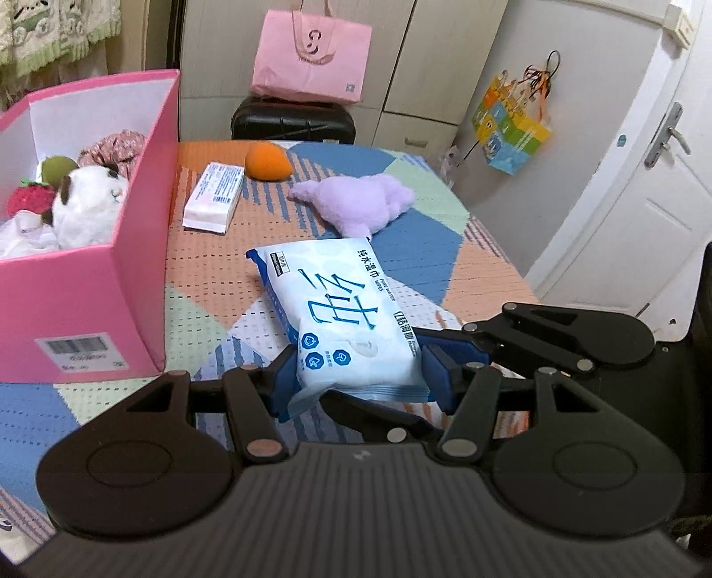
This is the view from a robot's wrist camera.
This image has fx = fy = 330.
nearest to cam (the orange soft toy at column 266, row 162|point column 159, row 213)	point column 159, row 213
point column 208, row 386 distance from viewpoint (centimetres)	8.6
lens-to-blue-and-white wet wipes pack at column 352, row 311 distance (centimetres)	16.2
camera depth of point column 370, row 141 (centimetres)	115.6
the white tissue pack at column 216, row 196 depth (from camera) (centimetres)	26.7
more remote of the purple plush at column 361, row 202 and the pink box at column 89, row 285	purple plush
